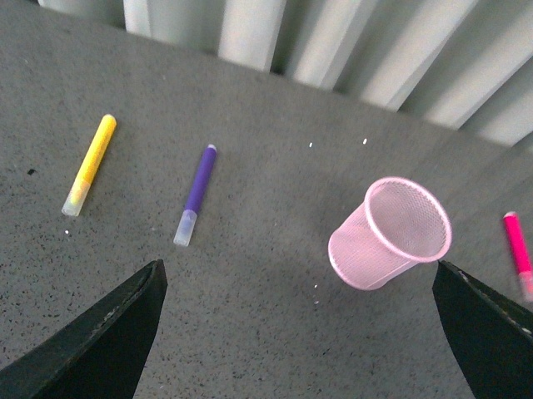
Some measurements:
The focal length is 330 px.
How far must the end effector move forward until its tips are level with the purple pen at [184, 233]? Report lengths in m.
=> 0.202
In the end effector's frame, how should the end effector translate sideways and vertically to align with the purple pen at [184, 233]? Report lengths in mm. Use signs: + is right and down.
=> -92, 126
